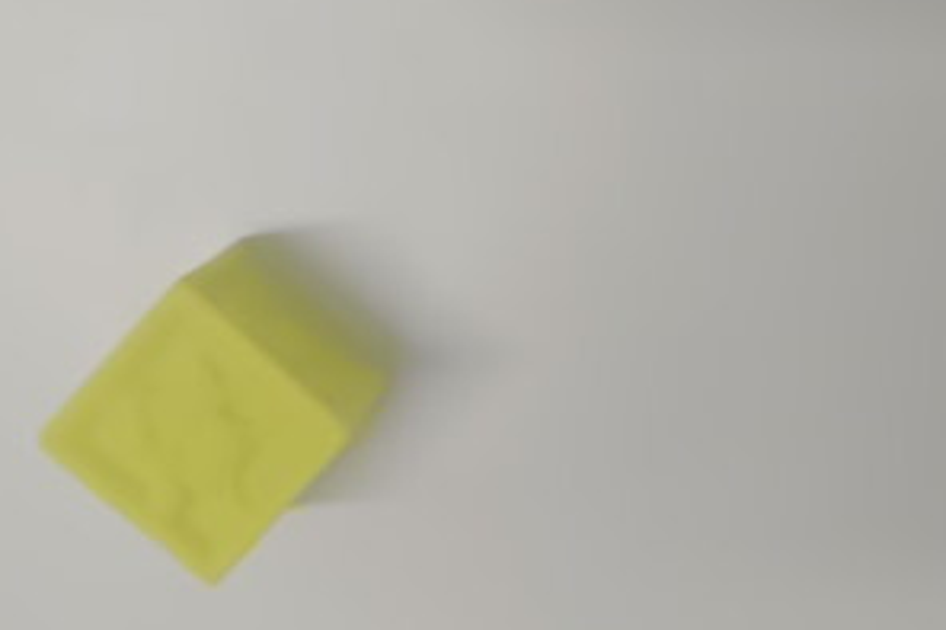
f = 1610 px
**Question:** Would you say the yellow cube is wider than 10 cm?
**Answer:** no

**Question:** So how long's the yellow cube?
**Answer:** ~8.4 cm

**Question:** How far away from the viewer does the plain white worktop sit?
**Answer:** ~40.7 cm

